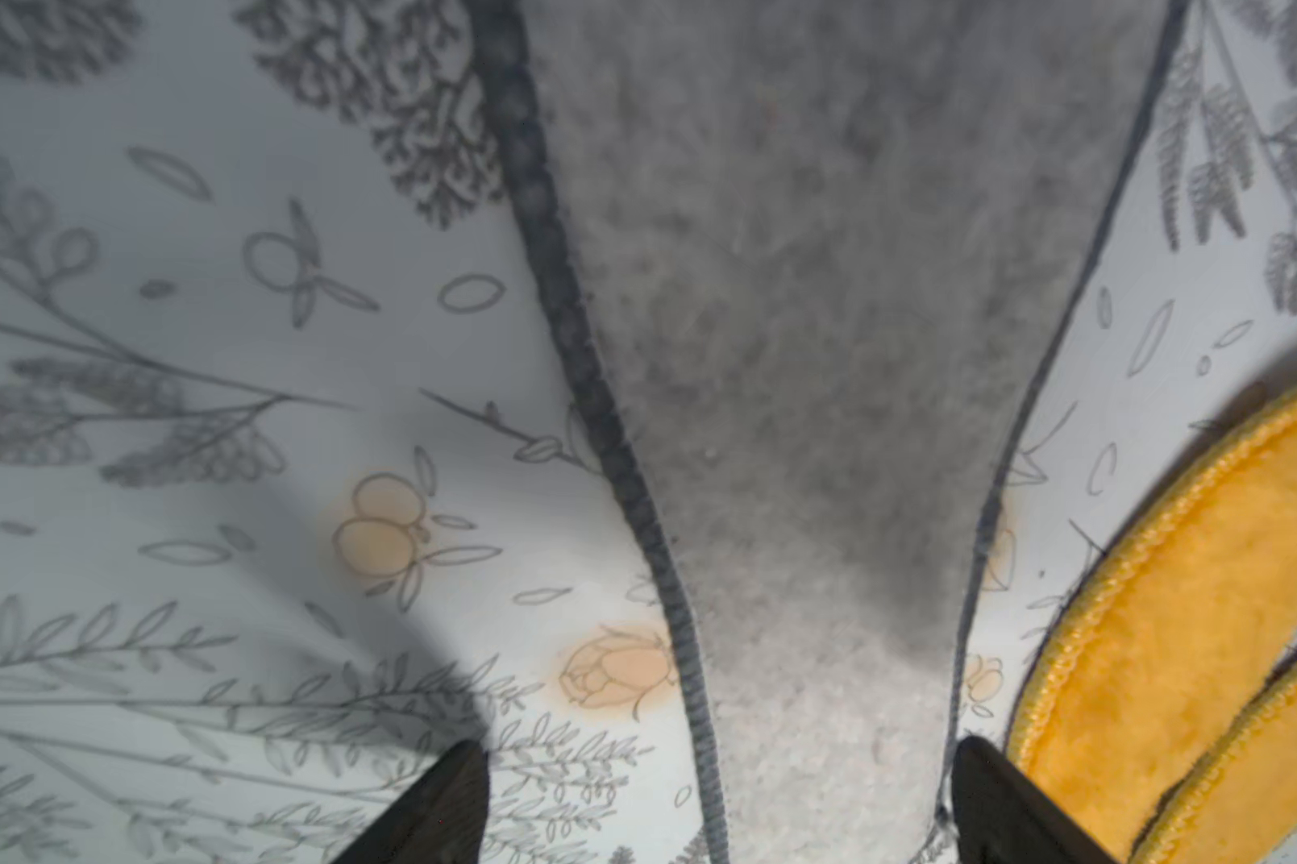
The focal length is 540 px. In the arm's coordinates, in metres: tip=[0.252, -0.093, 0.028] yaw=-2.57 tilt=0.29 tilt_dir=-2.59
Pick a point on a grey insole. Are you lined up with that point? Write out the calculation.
Grey insole: pixel (809, 392)
Spot straight below the gripper: (698, 717)
Error right in the image ≈ 0.016 m
Error up in the image ≈ 0.061 m
Image right, in the arm's axes = (cos(yaw), sin(yaw)) = (cos(-2.57), sin(-2.57)) = (-0.841, -0.541)
Image up, in the arm's axes = (-sin(yaw), cos(yaw)) = (0.541, -0.841)
Move = error right × image right + error up × image up = 0.016 × (-0.841, -0.541) + 0.061 × (0.541, -0.841) = (0.020, -0.060) m
Goal = tip + move = (0.252, -0.093) + (0.020, -0.060) = (0.272, -0.153) m
Length of the move = √(0.020² + (-0.060)²) = 0.063 m
Lined up (within 0.02 m)? 0.063 ≥ 0.02, so no
